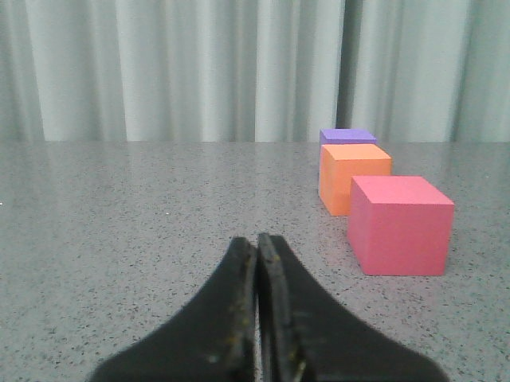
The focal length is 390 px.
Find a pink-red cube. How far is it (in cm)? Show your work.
Position in the image: (401, 218)
Edge pixels: (348, 225), (451, 225)
Apparent span = 451 − 348 = 103 px
True span ≈ 8.1 cm
Depth = focal length × true span ÷ apparent span = 390 × 8.1 ÷ 103 = 30.7 cm
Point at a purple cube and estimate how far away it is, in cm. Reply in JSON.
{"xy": [330, 135], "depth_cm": 49.2}
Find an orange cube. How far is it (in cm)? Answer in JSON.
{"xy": [343, 161], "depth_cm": 38.6}
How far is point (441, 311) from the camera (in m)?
0.262
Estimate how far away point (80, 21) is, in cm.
65.5
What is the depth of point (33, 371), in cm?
21.2
